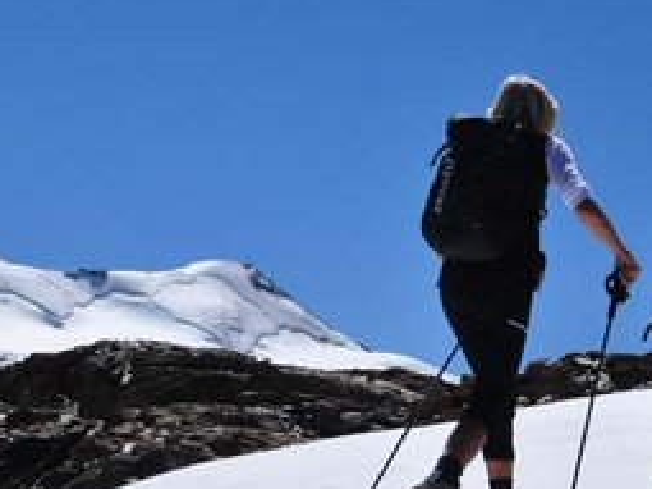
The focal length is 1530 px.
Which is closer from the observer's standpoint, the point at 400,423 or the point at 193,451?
the point at 193,451

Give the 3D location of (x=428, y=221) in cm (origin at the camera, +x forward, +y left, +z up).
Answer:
(766, -51, 11)

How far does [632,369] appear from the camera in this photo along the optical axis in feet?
94.2

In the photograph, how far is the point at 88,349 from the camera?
3522 centimetres

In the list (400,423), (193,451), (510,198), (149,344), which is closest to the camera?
(510,198)

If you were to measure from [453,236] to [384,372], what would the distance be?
99.1 ft

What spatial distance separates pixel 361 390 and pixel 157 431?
404 inches

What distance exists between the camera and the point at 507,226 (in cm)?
747

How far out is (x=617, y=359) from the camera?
2962 cm

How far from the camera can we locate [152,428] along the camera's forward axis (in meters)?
22.4

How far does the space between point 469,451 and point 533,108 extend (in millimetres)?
1722

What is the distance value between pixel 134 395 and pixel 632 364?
980cm

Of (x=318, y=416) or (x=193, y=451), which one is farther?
(x=318, y=416)

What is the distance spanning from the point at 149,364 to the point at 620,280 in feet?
81.5

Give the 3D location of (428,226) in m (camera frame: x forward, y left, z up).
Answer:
(7.66, -0.51, 0.09)

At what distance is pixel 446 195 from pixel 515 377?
96 centimetres

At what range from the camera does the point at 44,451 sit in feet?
75.5

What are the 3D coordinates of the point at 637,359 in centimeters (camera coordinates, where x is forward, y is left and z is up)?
(2960, -594, -219)

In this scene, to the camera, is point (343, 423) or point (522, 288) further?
point (343, 423)

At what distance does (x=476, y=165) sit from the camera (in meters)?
7.52

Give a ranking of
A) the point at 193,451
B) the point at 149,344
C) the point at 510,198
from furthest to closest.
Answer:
the point at 149,344 > the point at 193,451 > the point at 510,198

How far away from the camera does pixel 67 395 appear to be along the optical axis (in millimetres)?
34116

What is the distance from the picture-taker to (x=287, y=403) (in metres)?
28.6
